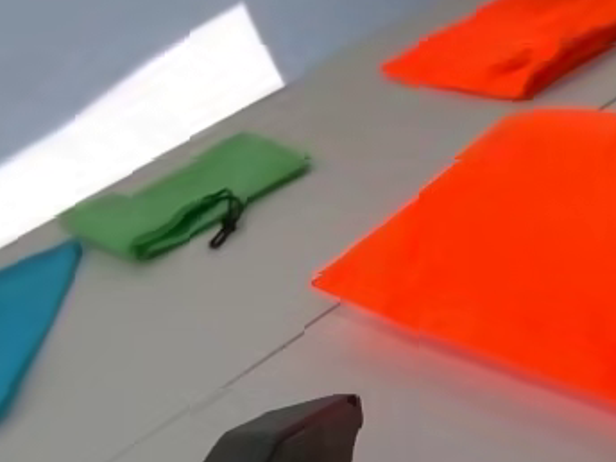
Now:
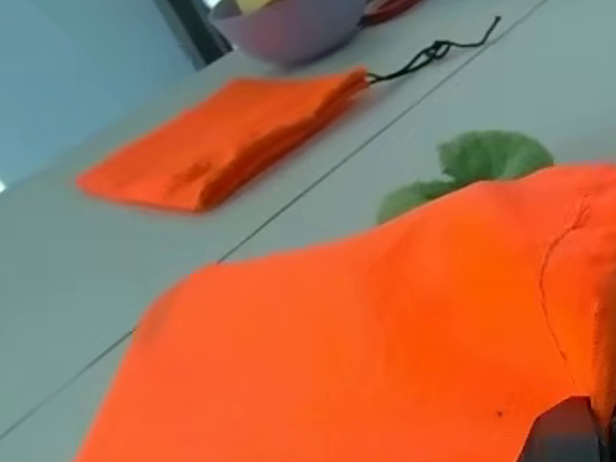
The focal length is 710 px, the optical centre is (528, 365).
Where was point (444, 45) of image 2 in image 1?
out of view
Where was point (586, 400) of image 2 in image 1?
on the gripper
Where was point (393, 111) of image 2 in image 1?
out of view
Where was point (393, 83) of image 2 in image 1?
out of view
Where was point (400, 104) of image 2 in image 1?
out of view
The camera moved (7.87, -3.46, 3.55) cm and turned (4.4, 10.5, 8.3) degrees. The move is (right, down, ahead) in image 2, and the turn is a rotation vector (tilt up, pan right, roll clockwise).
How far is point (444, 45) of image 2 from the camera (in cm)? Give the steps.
In image 1: out of view, so can't triangulate
Depth ≈ 46.7 cm
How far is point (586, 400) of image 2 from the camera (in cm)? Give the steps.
In image 1: it moves with the camera, so can't triangulate
Depth ≈ 9.5 cm
